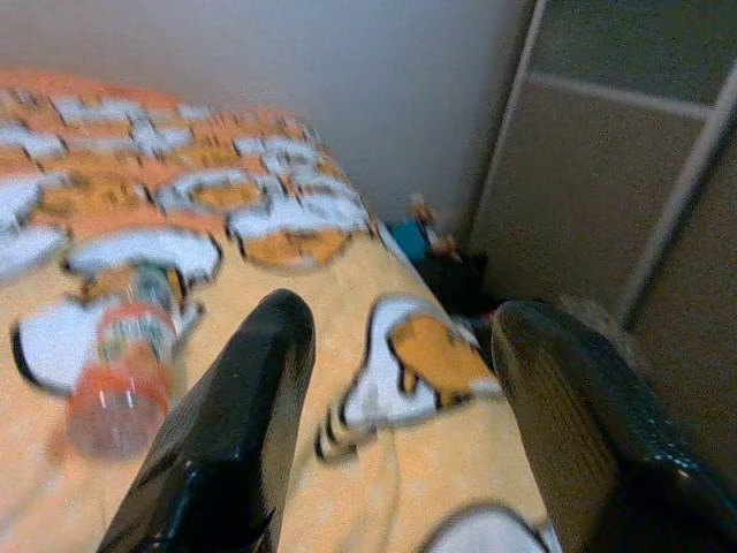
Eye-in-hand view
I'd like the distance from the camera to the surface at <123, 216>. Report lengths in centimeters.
53.7
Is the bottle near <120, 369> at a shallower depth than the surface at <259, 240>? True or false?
True
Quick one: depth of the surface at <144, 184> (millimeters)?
639
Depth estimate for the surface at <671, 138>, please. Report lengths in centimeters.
88.5
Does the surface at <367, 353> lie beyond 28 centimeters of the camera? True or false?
True
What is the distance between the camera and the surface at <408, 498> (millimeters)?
278
